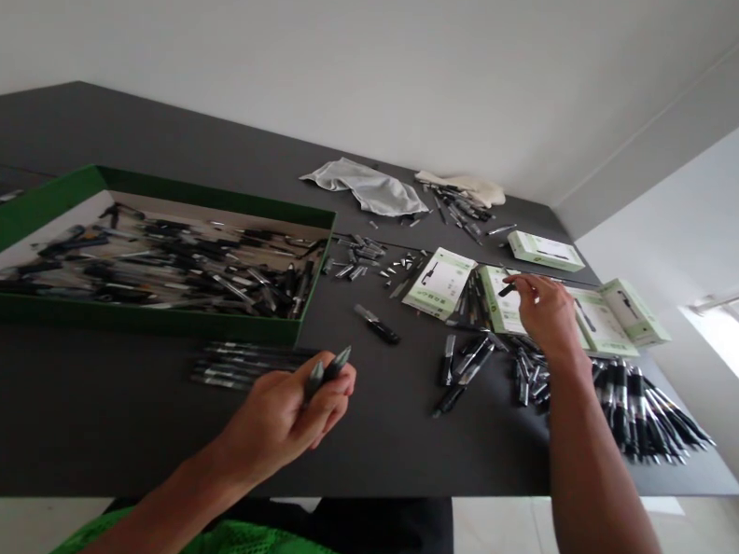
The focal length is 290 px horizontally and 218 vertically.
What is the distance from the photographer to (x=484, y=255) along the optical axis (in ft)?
1.75

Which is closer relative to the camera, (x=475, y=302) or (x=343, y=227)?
(x=475, y=302)

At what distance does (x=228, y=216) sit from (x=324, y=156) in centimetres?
35.1

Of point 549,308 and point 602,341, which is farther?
point 602,341

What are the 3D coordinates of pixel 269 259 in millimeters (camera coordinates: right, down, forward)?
(-139, -34, 434)

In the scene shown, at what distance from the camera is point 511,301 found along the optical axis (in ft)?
1.45

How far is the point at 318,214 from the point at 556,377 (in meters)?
0.39

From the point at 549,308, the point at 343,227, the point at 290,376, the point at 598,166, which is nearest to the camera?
the point at 290,376

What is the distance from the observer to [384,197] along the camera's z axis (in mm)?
585

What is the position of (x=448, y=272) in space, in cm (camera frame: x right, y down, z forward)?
(12.9, -0.9, 45.8)

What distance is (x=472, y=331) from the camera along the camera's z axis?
408mm

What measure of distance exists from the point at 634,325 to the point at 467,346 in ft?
1.02

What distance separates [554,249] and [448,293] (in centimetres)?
33.0

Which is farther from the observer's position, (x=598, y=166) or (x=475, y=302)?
(x=598, y=166)

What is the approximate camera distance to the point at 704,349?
1292mm

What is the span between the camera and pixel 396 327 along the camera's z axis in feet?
1.31

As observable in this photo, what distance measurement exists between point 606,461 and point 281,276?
17.18 inches

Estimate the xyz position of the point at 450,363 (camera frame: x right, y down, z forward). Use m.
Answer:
(0.104, 0.143, 0.365)

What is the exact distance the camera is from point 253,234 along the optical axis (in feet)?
1.51

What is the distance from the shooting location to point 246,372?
0.32 metres

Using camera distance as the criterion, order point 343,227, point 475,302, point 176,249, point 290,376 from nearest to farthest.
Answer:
point 290,376, point 176,249, point 475,302, point 343,227

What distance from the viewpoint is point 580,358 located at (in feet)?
0.98

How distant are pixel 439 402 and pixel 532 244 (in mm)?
434
